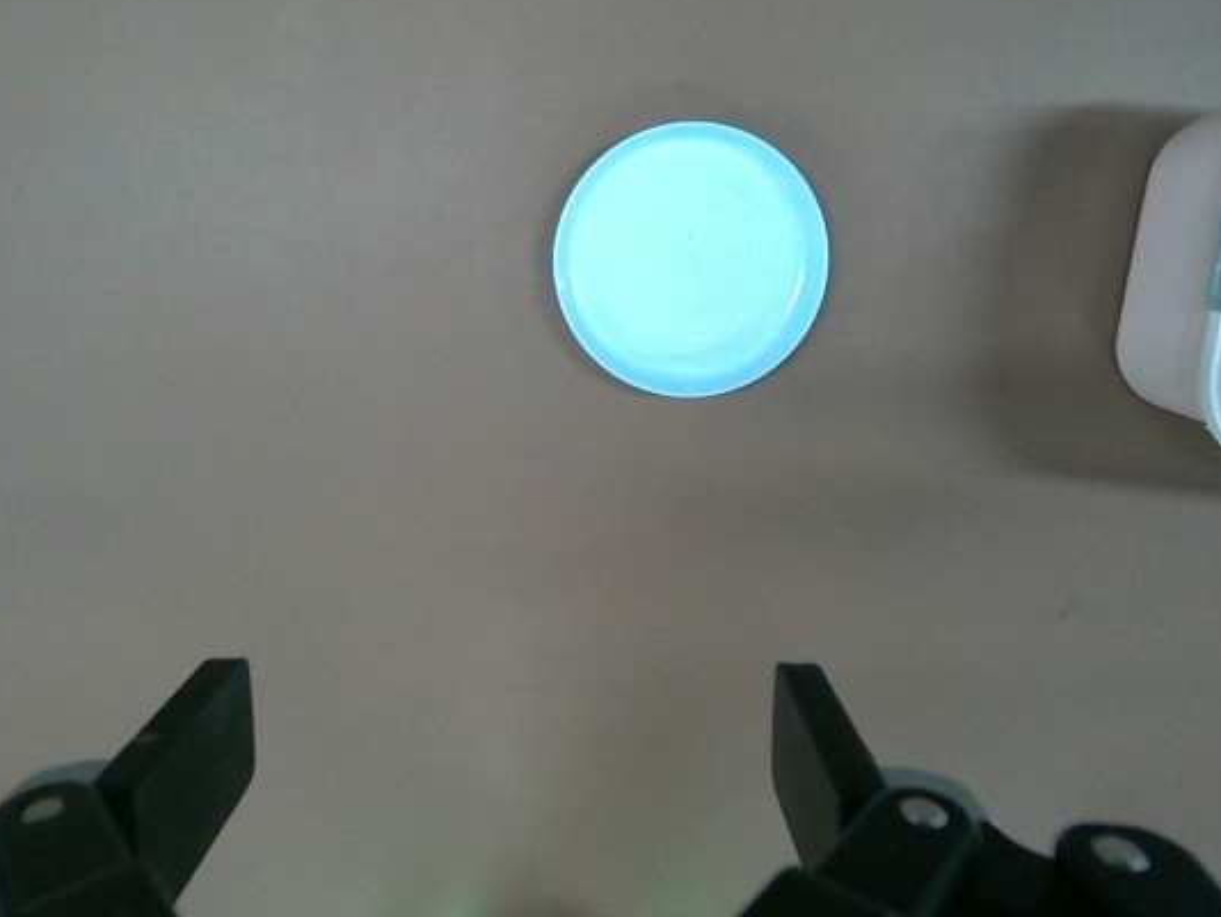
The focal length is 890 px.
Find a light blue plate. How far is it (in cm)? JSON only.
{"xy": [689, 236], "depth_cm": 61.4}
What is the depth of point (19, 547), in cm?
67.5
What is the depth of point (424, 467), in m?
0.65
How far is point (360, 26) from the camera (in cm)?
61.2
